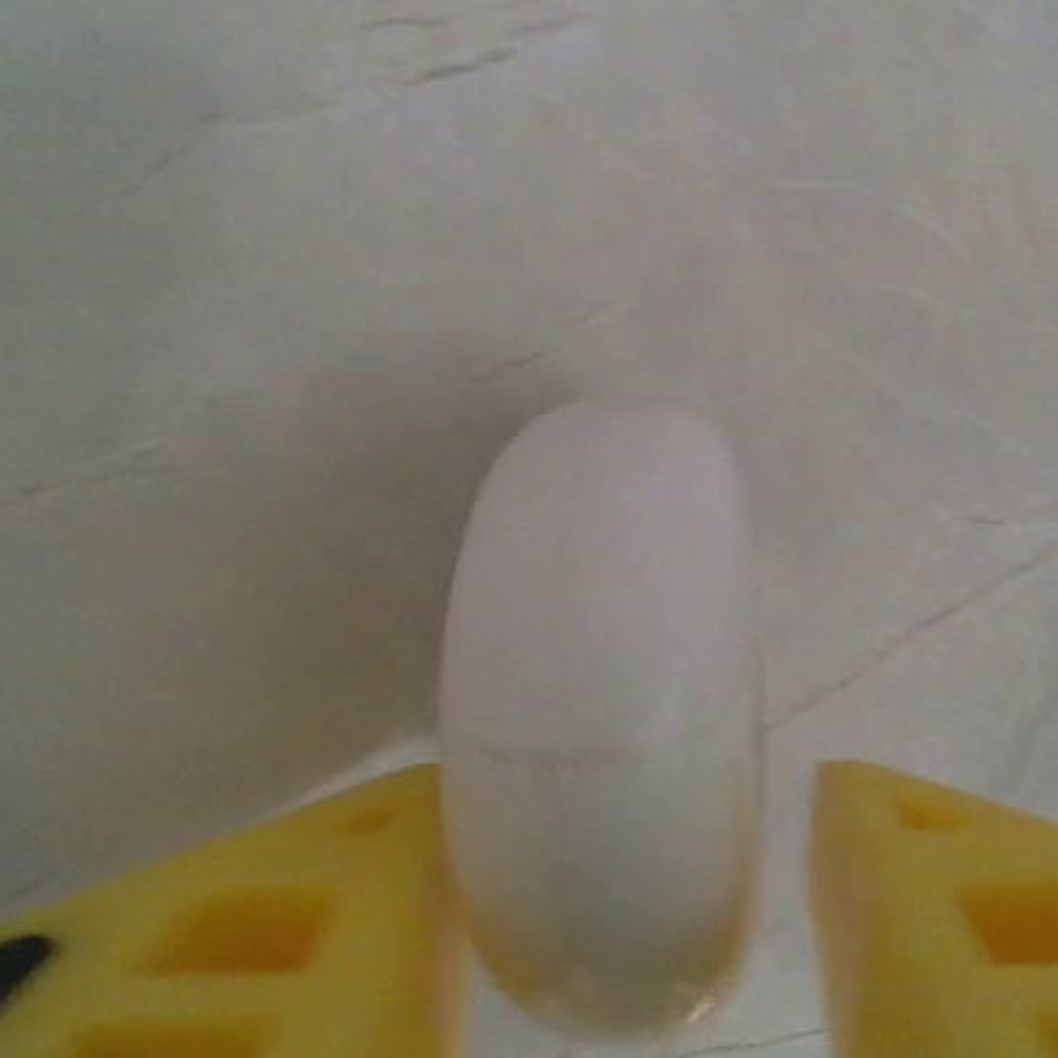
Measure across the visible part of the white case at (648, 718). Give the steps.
Real span ≈ 2.1 cm
Endpoints: (440, 718), (762, 718)
Span in pixels = 762 - 440 = 322 px
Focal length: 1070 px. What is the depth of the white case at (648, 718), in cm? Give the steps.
Depth = focal length × real span / span in pixels = 1070 × 2.1 / 322 = 7.0 cm
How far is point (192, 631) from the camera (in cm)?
9.2
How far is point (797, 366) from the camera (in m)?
0.12
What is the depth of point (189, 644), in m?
0.09
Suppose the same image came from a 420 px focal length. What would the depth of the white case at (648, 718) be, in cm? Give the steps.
Depth = focal length × real span / span in pixels = 420 × 2.1 / 322 = 2.7 cm
